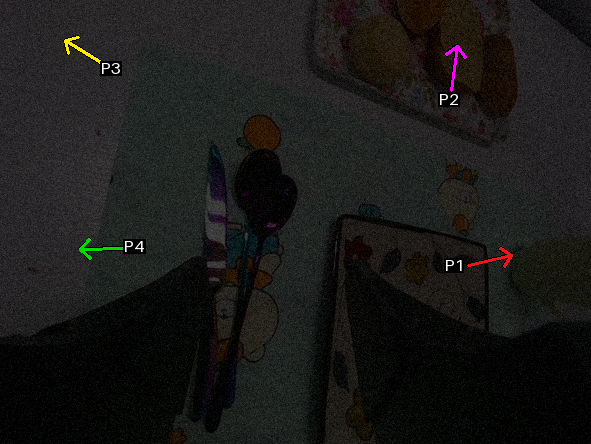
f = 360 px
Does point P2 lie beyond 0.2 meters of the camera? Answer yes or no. Yes
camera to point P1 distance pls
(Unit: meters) 0.467 meters
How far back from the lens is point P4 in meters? 0.250 meters
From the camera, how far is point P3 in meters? 0.257 meters
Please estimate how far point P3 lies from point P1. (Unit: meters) 0.525 meters
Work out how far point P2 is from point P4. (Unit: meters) 0.438 meters
